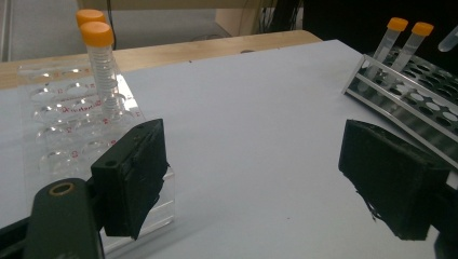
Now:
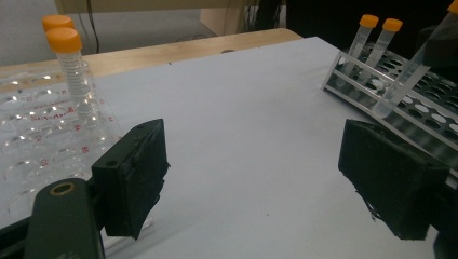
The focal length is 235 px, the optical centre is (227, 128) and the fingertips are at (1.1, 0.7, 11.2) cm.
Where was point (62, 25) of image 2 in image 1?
[95, 19]
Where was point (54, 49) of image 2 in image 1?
[87, 42]
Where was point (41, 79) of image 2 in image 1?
[70, 72]
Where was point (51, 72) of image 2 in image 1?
[79, 66]
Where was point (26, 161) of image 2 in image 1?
[57, 152]
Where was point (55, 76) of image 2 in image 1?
[84, 69]
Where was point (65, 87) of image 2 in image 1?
[93, 81]
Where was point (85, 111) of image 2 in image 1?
[111, 106]
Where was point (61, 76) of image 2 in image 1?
[89, 69]
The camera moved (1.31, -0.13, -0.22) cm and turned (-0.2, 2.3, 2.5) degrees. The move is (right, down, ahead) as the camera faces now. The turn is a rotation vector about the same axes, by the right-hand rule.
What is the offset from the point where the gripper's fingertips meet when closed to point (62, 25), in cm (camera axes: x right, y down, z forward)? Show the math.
Match in image 1: (95, 19)
Lens distortion: small, but the parallax is too slight for a reliable depth
Depth by eye: about 18.0 cm
Right of the camera: about -12.8 cm
Down from the camera: about -8.0 cm
From the fingertips = (right, down, depth) - fingertips = (-12.8, -8.0, 18.0) - (1.1, 0.7, 11.2) = (-13.9, -8.7, 6.8) cm
If I closed now, would that point be between the fingertips? no
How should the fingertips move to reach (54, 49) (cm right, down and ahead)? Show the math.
Match in image 1: (87, 42)
Lens distortion: small
Without the rotation = (87, 42) rotated by (0.2, -2.3, -2.5) degrees = (70, 45)
Disparity in x = 70 - 54 = 16 px
Pixels from centre = 70 - 227 = -157 px
Depth = (focal length * move right - pixels from centre * move ahead) / disparity = (235 * 1.31 - (-157) * (-0.22)) / 16 = (307.85 - 34.54) / 16 = 273.31 / 16 = 17.1 cm
Right of the camera: about -12.8 cm
Down from the camera: about -5.9 cm
From the fingertips = (right, down, depth) - fingertips = (-12.8, -5.9, 17.1) - (1.1, 0.7, 11.2) = (-13.9, -6.6, 5.9) cm
If I closed now, would that point be between the fingertips? no
